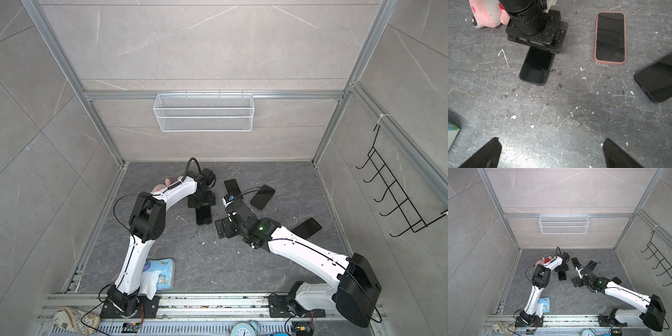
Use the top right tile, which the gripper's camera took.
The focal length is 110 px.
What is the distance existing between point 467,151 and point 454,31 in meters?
0.36

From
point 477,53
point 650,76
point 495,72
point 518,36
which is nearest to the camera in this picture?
point 518,36

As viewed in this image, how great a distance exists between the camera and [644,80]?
25.8cm

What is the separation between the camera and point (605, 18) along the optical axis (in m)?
0.31

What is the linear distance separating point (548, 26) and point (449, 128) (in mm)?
306

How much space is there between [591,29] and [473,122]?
39.5 cm

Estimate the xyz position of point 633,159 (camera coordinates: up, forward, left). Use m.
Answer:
(-0.045, 0.072, -0.047)

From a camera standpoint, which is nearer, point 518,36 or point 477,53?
point 518,36

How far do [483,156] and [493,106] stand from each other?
0.22 metres

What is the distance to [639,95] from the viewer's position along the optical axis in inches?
10.09

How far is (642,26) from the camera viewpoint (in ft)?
1.00

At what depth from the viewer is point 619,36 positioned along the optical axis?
289 mm

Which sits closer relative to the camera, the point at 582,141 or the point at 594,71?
the point at 582,141

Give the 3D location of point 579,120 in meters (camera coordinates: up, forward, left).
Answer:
(-0.078, 0.243, -0.043)

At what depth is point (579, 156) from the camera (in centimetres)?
22.5

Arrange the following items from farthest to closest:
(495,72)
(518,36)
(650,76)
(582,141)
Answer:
(495,72)
(650,76)
(582,141)
(518,36)

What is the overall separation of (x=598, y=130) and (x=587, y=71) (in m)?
0.13

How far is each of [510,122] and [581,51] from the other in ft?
0.82

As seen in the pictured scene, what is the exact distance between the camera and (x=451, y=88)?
27.6cm

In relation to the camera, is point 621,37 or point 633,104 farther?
point 621,37

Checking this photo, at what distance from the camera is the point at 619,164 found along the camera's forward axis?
0.08m

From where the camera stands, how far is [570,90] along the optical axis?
0.862ft

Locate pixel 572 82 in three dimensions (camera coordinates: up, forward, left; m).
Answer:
(0.004, 0.269, -0.029)
